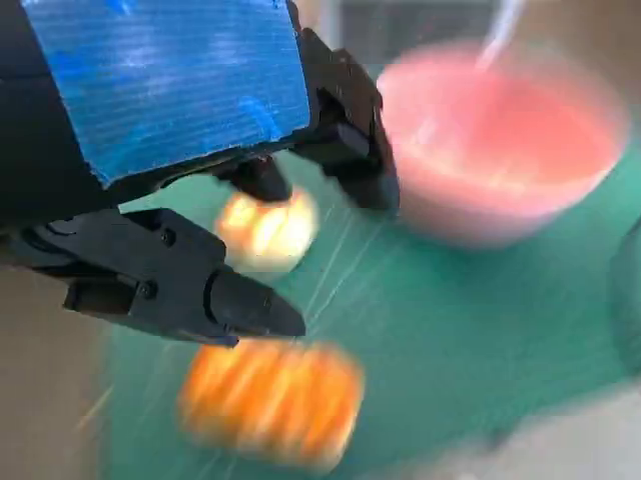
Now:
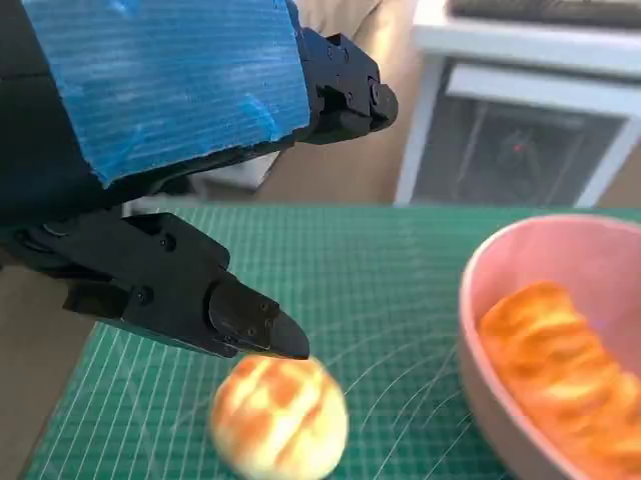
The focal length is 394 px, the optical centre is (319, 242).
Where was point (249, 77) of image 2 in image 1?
moved
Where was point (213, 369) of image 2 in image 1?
[209, 222]
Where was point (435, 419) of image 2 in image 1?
[367, 218]
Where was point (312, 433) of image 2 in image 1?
[289, 226]
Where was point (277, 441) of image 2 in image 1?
[268, 233]
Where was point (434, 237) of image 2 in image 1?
hidden
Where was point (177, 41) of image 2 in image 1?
on the gripper
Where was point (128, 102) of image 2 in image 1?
on the gripper
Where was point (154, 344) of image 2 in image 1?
hidden
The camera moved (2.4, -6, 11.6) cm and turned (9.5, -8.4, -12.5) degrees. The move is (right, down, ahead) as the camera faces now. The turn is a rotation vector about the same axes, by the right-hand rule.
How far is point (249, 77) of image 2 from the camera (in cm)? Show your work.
In image 1: it moved, so can't triangulate
Depth ≈ 6.7 cm
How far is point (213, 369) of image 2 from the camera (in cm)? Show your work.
In image 1: (209, 222)
Lens distortion: small
Without the rotation = (209, 222) rotated by (-9.5, 8.4, 12.5) degrees = (269, 270)
Shift in y = 270 - 369 = -99 px
Pixels from centre = 270 - 242 = 28 px
Depth = (focal length × move down - pixels from centre × move ahead) / shift = (394 × (-6) - 28 × 11.6) / (-99) = (-2364 - 324.8) / (-99) = -2688.8 / (-99) = 27.2 cm
